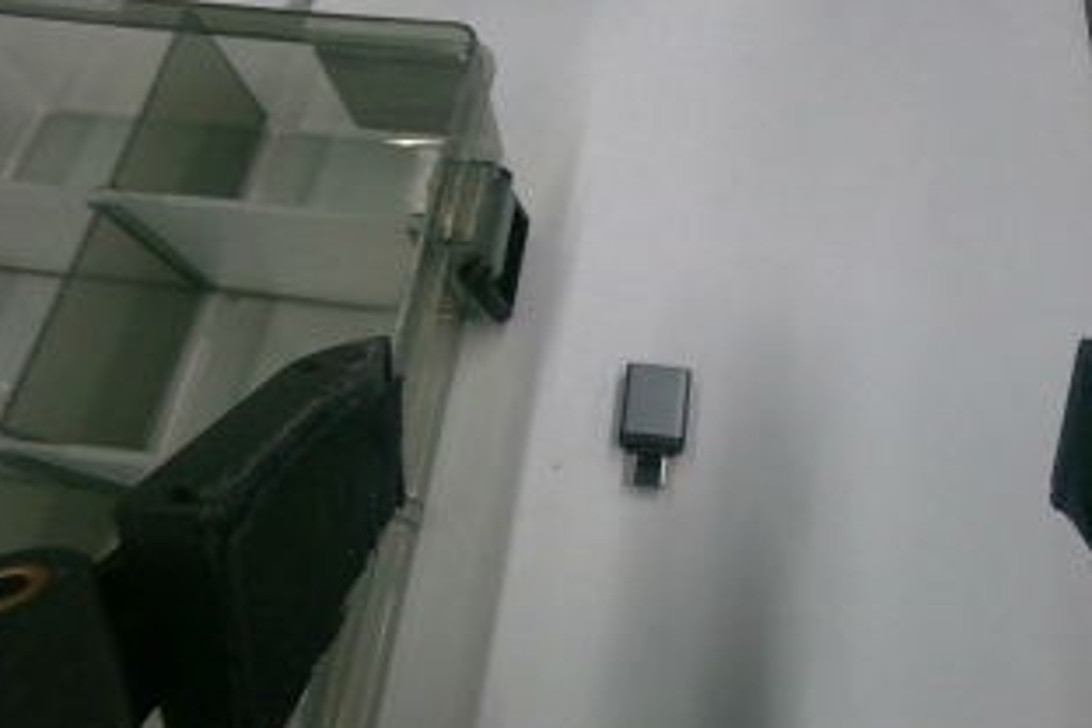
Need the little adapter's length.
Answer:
Approximately 2.7 centimetres.
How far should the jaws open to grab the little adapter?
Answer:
Somewhere near 1.4 centimetres.
